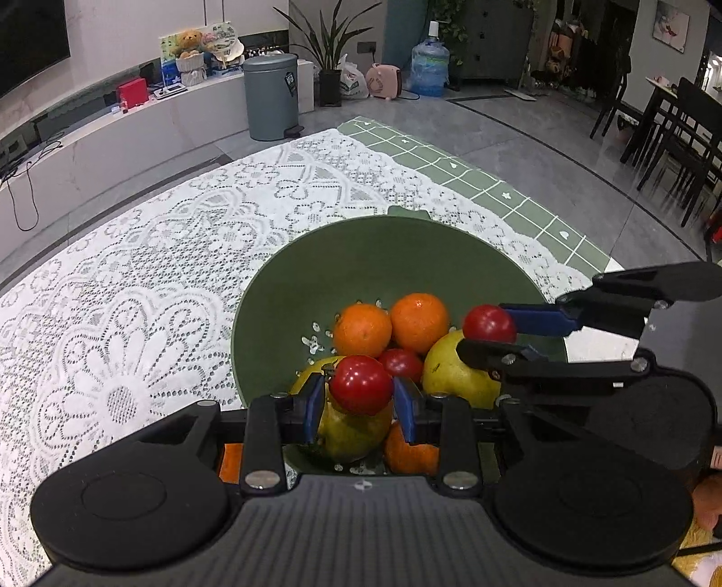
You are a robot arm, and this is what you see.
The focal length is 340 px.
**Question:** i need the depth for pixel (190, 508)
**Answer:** Roughly 1.8 inches.

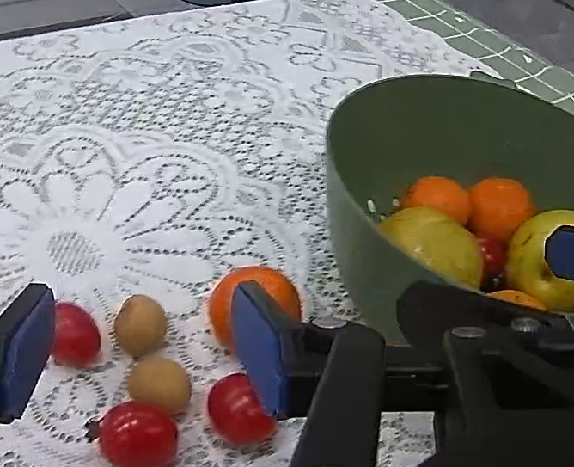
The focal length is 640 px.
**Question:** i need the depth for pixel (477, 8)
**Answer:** Roughly 77.4 inches.

